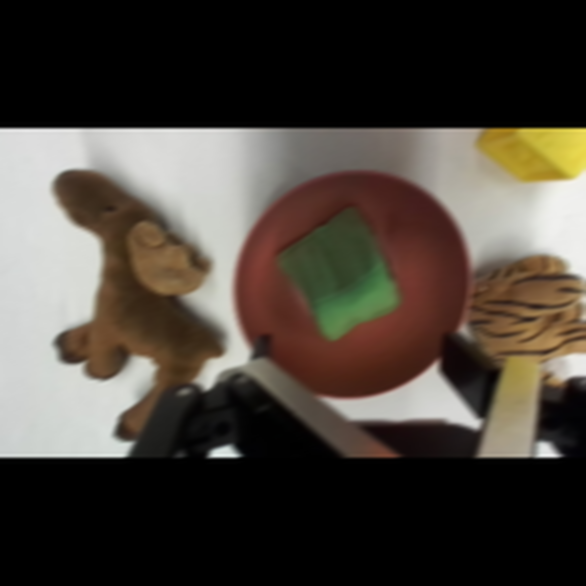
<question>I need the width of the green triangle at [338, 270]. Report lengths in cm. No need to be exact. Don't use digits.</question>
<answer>Seven centimetres</answer>
